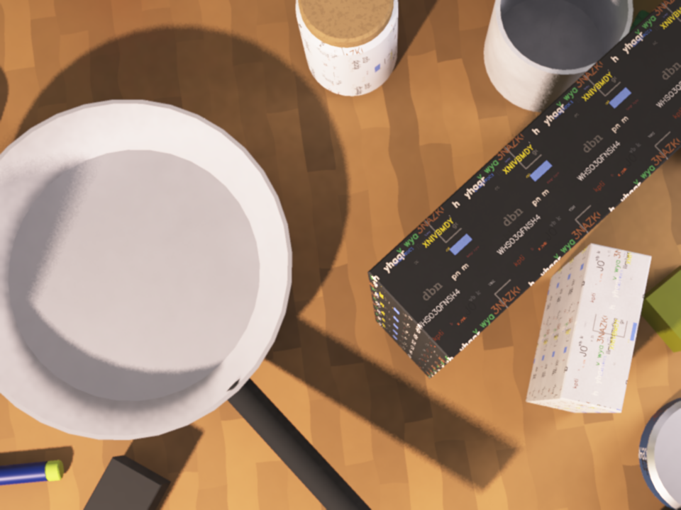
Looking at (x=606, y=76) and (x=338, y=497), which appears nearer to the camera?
(x=606, y=76)

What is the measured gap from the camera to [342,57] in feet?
2.519

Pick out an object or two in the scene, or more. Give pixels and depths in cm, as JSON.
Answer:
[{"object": "box", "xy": [589, 331], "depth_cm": 66.5}]

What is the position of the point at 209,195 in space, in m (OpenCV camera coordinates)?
(-0.096, -0.044, 0.856)

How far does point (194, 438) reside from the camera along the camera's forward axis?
83.7cm

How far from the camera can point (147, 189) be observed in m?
0.859

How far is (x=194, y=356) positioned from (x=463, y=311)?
34.0cm

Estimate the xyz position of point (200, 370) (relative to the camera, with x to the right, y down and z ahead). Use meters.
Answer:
(-0.101, 0.083, 0.839)

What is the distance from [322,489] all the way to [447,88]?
30.8cm

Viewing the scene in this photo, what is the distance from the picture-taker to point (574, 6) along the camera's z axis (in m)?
0.864

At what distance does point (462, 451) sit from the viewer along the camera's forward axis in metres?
0.827

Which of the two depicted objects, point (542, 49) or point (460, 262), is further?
point (542, 49)

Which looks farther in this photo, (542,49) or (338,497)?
(542,49)

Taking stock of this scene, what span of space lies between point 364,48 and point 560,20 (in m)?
0.184

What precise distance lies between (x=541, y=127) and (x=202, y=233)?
0.359 m

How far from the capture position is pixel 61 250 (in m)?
0.855

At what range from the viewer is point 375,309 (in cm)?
73.2

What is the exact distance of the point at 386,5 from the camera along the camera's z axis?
2.444 feet
